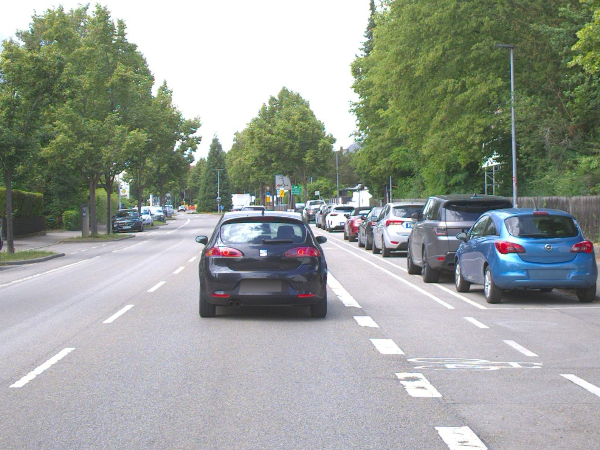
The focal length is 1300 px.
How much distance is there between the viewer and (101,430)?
8.82 meters

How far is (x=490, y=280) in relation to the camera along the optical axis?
2115cm

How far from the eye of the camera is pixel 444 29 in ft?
139

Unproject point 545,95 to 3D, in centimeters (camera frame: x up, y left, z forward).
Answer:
(414, -788, 4161)

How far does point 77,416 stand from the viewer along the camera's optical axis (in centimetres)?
931

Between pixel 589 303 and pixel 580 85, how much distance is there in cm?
2097

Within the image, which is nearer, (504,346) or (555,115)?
(504,346)

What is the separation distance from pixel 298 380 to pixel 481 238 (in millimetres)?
11303

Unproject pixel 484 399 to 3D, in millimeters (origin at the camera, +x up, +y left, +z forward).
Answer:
(-1366, -1455, 10219)

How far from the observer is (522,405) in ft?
33.0

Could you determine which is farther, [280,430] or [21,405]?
[21,405]

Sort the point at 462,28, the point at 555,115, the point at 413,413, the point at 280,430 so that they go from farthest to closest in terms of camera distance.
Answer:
1. the point at 462,28
2. the point at 555,115
3. the point at 413,413
4. the point at 280,430

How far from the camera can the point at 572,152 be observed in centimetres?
3789

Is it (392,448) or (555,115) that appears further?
(555,115)

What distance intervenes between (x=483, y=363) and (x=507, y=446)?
4387 mm

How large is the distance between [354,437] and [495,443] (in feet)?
3.03

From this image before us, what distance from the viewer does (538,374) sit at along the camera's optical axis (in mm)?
11896

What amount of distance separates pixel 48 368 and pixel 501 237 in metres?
10.2

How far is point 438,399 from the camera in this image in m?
10.3

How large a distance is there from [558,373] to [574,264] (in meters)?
7.90

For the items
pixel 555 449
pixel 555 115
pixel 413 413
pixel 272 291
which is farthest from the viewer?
pixel 555 115

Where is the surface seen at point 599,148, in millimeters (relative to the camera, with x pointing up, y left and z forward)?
(2232, -8805, 38268)

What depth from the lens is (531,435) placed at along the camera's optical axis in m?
8.75
